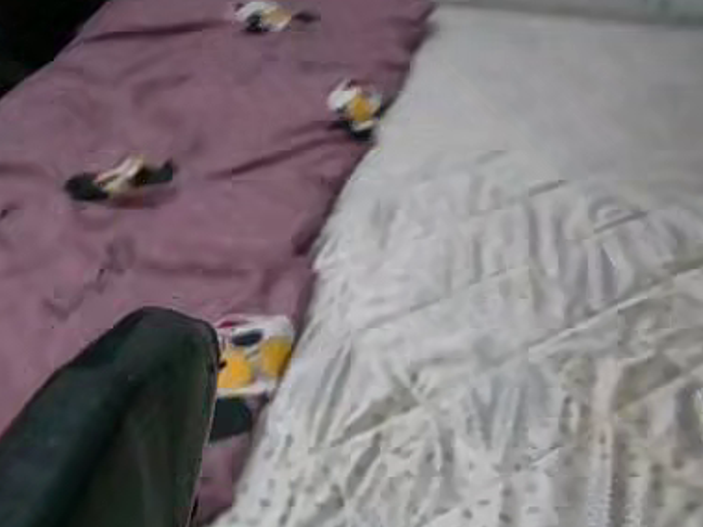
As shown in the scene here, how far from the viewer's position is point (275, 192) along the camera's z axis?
776 mm

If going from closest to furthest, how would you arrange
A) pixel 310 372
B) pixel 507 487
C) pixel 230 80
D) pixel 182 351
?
1. pixel 182 351
2. pixel 507 487
3. pixel 310 372
4. pixel 230 80

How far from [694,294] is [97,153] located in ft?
2.10

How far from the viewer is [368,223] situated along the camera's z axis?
30.84 inches

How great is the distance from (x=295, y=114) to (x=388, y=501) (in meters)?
0.54

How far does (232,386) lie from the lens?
0.57m

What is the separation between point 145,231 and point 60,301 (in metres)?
0.11

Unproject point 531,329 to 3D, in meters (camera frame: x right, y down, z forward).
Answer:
(0.156, 0.057, 0.642)

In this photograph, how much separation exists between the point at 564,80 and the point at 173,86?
542 mm

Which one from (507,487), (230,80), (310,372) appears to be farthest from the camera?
(230,80)

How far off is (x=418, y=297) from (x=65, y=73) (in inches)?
24.11

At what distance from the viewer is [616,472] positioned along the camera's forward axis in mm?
515

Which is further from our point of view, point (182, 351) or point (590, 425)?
point (590, 425)

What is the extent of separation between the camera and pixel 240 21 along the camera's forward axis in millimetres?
1139

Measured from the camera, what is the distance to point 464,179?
0.85 meters

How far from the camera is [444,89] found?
3.438 feet

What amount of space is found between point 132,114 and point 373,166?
0.974 ft

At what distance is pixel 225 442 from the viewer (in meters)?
0.52

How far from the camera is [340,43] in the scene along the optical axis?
1.09 metres

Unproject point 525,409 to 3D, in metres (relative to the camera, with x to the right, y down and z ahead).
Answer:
(0.134, 0.112, 0.568)

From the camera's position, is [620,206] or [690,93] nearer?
[620,206]

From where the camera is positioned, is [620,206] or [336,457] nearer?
[336,457]

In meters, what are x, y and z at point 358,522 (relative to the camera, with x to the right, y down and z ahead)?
(0.005, 0.171, 0.492)
